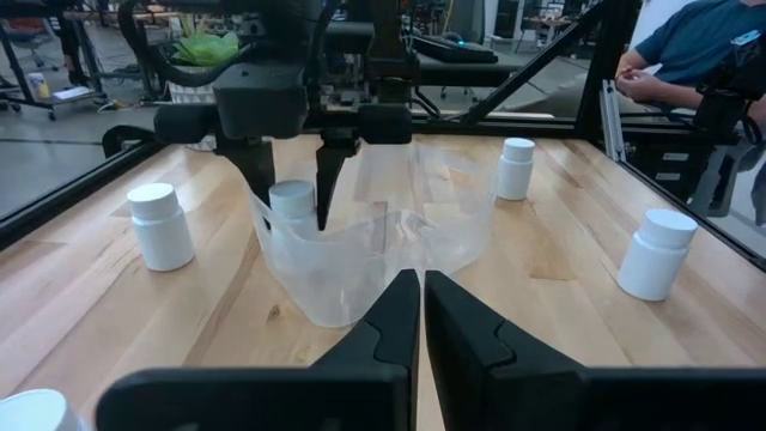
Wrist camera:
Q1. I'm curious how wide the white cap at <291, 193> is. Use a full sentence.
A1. To grasp the white cap at <291, 193>, the gripper must open about 0.035 m.

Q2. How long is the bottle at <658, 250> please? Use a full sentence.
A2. The real-world length of the bottle at <658, 250> comes to approximately 0.079 m.

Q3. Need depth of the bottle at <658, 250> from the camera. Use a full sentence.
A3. The bottle at <658, 250> appears at a camera distance of 0.311 m.

